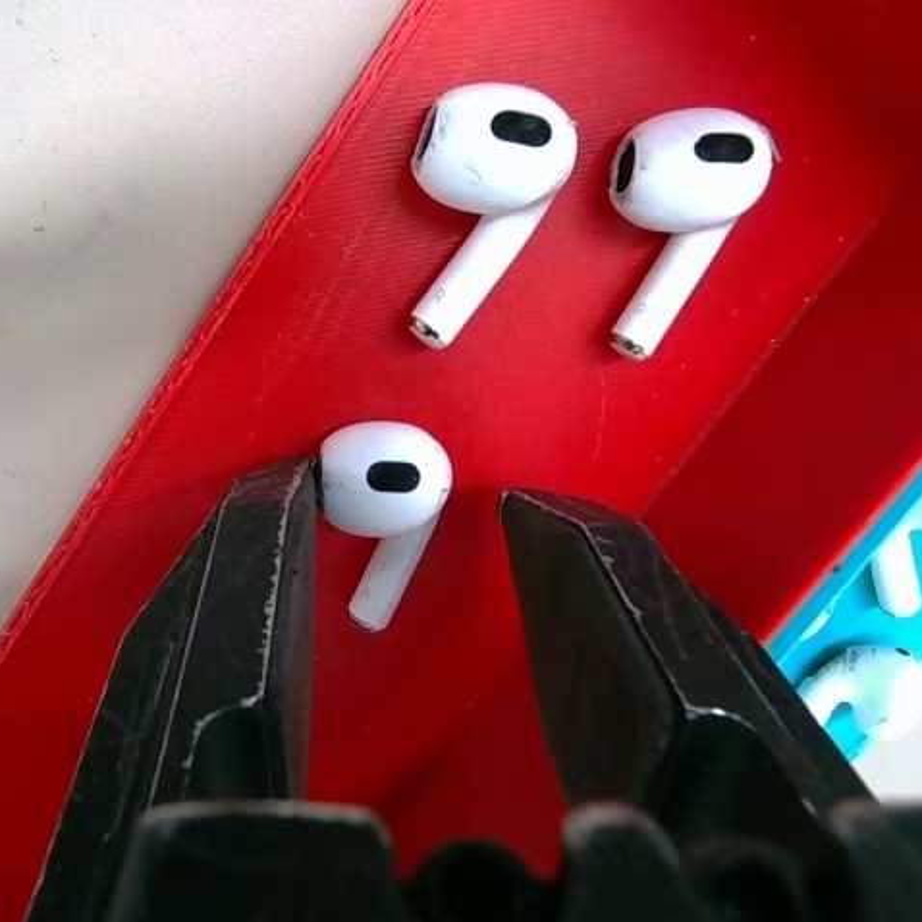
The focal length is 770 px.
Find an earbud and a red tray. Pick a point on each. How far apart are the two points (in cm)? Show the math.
Earbud: at (496, 145), depth ≈ 8.3 cm
Red tray: at (822, 357), depth ≈ 10.3 cm
Offset across the image ≈ 5.2 cm
Depth offset = 10.3 - 8.3 = 2.0 cm
Straight-line distance = √(offset across the image² + depth offset²) = √(5.2² + 2.0²) = 5.6 cm
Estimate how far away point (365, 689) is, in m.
0.112
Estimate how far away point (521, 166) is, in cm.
8.4
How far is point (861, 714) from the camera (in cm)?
12.9
